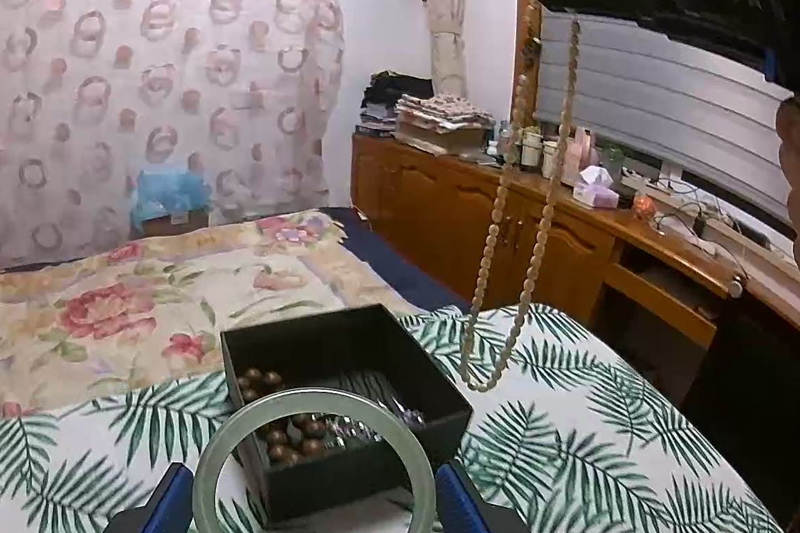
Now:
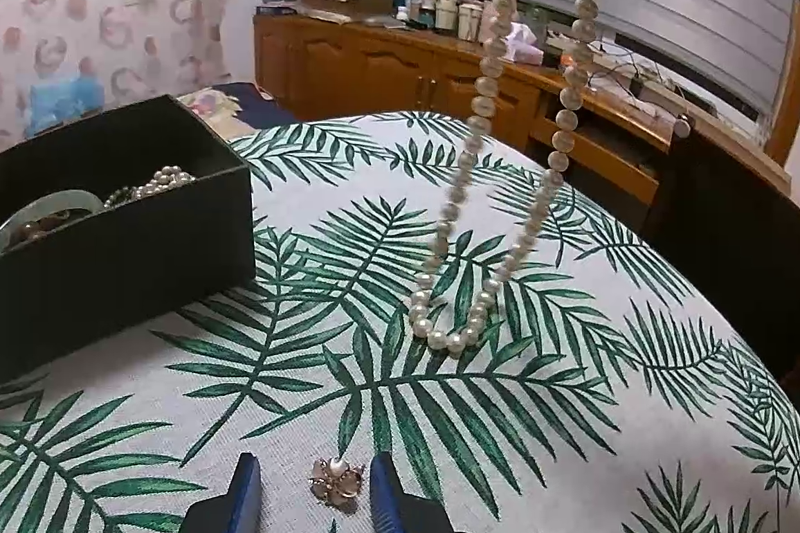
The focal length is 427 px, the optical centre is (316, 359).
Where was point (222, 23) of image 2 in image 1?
[324, 138]
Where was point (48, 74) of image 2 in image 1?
[158, 162]
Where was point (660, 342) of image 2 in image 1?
[688, 506]
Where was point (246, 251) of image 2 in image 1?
[453, 453]
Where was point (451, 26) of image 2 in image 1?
[536, 163]
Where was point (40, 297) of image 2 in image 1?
[336, 478]
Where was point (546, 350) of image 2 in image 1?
[615, 518]
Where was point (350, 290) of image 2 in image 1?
[506, 479]
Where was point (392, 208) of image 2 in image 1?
[526, 412]
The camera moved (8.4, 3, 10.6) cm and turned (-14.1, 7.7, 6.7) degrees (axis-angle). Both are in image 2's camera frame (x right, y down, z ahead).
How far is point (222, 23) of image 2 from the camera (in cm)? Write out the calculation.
Match in image 1: (324, 138)
Lens distortion: too large to triangulate
Depth ≈ 154.8 cm
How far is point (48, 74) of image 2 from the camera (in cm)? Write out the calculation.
Match in image 1: (158, 162)
Lens distortion: too large to triangulate
Depth ≈ 126.0 cm
